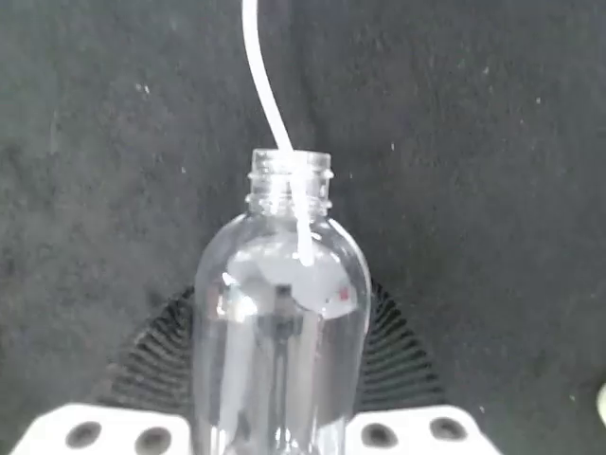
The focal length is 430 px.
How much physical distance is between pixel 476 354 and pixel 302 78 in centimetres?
9.3

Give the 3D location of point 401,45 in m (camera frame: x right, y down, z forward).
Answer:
(0.028, -0.047, 0.114)

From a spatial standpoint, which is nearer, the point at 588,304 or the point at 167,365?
the point at 167,365

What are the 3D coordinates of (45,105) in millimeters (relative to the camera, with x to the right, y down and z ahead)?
(-69, -32, 119)

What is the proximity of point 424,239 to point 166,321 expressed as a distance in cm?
7.3

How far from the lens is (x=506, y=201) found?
0.12m

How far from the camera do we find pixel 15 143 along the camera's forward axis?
0.395 ft

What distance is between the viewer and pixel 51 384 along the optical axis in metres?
0.13

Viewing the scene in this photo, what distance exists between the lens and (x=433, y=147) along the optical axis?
119 millimetres

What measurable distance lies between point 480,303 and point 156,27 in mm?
117

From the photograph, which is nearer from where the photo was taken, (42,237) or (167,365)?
(167,365)

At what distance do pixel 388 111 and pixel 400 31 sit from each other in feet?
0.07

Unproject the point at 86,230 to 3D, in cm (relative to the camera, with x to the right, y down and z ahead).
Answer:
(-6.1, 0.2, 12.6)

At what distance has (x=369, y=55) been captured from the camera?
0.12m

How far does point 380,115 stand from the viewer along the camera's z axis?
11.7 centimetres

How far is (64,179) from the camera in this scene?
12.3cm

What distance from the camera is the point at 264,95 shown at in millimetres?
117

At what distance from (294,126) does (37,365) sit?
4.15 inches

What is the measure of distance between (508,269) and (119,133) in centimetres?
11.6

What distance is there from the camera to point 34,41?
0.378 feet
